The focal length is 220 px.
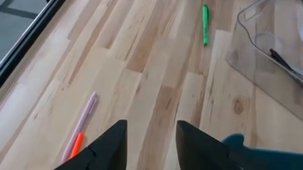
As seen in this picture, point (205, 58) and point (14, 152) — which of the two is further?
point (205, 58)

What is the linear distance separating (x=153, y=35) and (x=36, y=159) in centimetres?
36.4

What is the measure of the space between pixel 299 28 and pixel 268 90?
0.218 m

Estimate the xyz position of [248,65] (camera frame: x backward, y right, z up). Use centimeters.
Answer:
(-48.6, 20.5, 4.0)

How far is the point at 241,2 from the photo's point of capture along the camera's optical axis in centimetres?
61.0

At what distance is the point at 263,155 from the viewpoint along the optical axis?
28.8 centimetres

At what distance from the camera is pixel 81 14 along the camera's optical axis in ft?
1.879

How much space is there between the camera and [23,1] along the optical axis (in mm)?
2075

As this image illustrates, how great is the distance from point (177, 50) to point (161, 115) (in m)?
0.170

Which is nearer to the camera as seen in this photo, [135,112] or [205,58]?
[135,112]

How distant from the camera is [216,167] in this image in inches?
2.60

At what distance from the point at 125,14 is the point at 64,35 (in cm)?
16.5

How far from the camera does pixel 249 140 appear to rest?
0.392 m

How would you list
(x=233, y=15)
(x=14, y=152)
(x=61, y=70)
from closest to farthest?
(x=14, y=152)
(x=61, y=70)
(x=233, y=15)

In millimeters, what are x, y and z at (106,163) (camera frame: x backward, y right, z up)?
(-62, -13, -23)

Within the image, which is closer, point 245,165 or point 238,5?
point 245,165

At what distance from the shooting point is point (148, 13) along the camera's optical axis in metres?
0.580

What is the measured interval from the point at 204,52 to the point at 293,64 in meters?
0.189

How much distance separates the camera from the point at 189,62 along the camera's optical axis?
1.604 feet

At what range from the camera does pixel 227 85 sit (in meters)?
0.457

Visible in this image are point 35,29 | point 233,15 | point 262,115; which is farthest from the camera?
point 233,15

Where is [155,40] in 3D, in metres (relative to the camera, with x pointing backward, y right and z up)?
(-0.523, 0.009, 0.103)

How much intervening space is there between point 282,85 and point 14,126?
1.718ft
